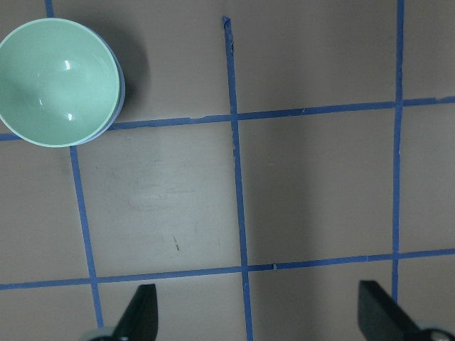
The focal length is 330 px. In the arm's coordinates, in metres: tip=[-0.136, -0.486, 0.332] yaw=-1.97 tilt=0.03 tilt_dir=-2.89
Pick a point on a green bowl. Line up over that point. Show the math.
Green bowl: at (60, 78)
Where the gripper would land: (234, 178)
Error right in the image ≈ -0.236 m
Error up in the image ≈ 0.149 m
Image right, in the arm's axes = (cos(yaw), sin(yaw)) = (cos(-1.97), sin(-1.97)) = (-0.389, -0.921)
Image up, in the arm's axes = (-sin(yaw), cos(yaw)) = (0.921, -0.389)
Move = error right × image right + error up × image up = -0.236 × (-0.389, -0.921) + 0.149 × (0.921, -0.389) = (0.229, 0.159) m
New position = tip + move = (-0.136, -0.486) + (0.229, 0.159) = (0.093, -0.327) m
Length of the move = √(0.229² + 0.159²) = 0.279 m
Lined up already (within 0.02 m)? 0.279 ≥ 0.02, so no
